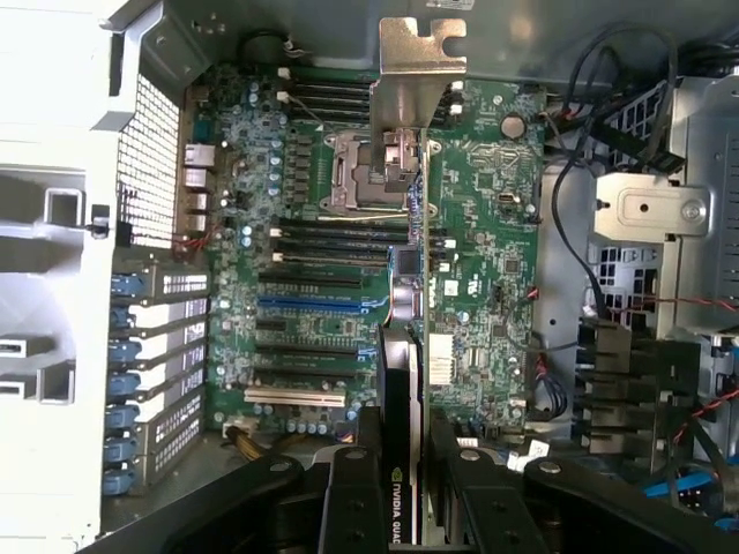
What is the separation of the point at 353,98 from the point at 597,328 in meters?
0.273

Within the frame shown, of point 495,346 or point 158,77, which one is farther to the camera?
point 495,346

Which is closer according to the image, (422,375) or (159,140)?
(422,375)

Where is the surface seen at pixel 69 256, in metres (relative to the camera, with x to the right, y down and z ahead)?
(-0.271, -0.023, 0.408)

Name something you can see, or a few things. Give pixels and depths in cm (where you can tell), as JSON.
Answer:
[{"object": "gpu", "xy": [400, 394], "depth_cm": 14.2}, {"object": "silver end bracket", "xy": [420, 51]}]

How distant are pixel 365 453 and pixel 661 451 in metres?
0.301

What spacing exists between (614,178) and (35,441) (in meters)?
0.537

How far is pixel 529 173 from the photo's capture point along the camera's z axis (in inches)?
15.80

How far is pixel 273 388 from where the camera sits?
39.6cm

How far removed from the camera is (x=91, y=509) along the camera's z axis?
0.249 meters

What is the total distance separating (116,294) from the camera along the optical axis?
267mm

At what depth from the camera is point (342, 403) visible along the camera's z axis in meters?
0.388

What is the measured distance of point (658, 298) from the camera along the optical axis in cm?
33.5

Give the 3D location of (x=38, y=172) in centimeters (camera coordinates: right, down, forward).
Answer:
(-30.0, -9.9, 40.8)

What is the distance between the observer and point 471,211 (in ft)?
1.314

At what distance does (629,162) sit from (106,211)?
1.239ft

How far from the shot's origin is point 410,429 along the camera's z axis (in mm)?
142
